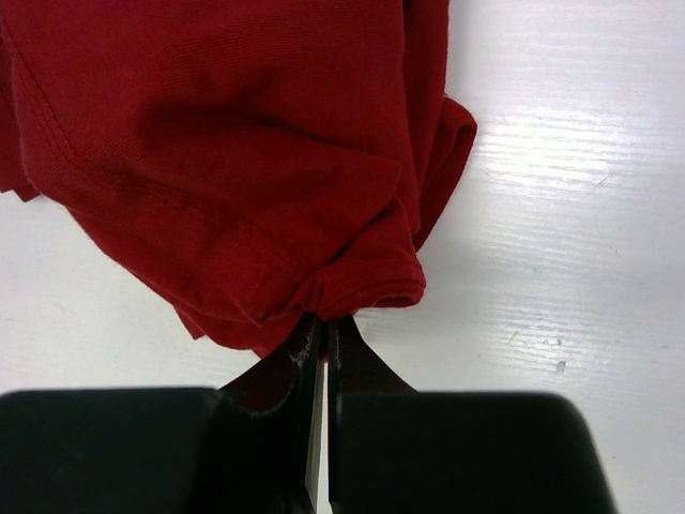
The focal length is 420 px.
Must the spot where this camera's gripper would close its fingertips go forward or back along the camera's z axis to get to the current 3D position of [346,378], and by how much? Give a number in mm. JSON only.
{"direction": "back", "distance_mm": 66}

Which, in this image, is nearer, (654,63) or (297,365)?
(297,365)

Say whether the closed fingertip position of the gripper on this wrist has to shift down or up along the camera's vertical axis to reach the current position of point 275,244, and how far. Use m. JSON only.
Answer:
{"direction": "up", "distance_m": 0.024}

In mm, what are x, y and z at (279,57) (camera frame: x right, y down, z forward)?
(-20, -63, 131)

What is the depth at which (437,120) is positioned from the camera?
17.0cm

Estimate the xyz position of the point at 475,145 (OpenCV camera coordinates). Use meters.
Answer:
(0.057, -0.050, 0.182)

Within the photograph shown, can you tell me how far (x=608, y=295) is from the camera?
180mm

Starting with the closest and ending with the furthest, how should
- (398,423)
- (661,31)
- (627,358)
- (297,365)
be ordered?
(398,423)
(297,365)
(661,31)
(627,358)

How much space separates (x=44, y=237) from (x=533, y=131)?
0.268m

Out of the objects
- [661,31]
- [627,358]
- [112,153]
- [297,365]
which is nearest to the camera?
[297,365]

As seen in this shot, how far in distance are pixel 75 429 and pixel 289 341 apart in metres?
0.077

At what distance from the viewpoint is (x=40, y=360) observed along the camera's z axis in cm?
26.4

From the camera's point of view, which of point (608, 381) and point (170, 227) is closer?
point (170, 227)

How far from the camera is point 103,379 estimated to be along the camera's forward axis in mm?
254

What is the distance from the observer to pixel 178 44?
126 millimetres

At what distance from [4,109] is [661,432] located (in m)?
0.350

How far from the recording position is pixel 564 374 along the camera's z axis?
0.190m

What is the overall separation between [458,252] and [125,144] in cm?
13.8

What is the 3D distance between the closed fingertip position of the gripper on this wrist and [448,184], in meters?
0.079

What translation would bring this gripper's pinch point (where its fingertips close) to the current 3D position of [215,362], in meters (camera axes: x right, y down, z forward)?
(-0.066, 0.037, 0.084)

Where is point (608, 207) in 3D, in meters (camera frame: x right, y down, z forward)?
(0.110, -0.022, 0.174)

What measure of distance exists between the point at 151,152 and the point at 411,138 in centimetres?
9.5

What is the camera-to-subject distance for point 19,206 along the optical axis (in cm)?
24.6

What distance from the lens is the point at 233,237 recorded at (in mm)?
141

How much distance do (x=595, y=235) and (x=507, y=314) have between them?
0.163 feet

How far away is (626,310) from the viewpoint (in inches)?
7.07

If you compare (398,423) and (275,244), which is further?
(275,244)
